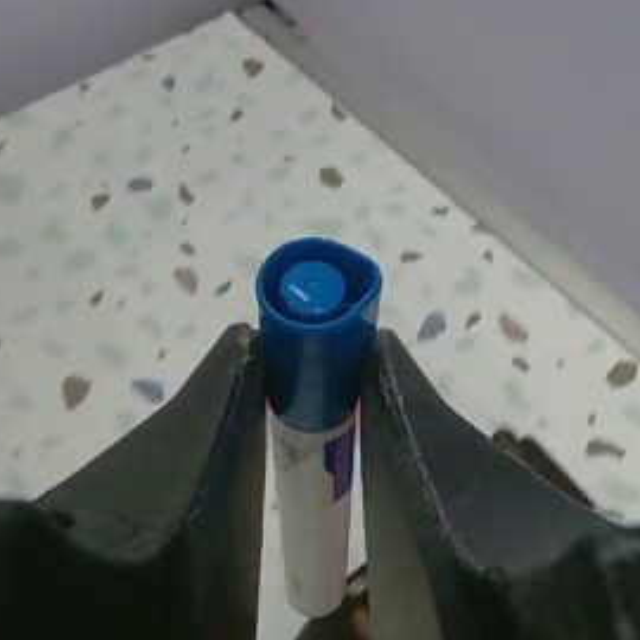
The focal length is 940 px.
Q: Does the blue cap @ (316, 285) stretch wider than 3 cm? (Y/N)
A: N
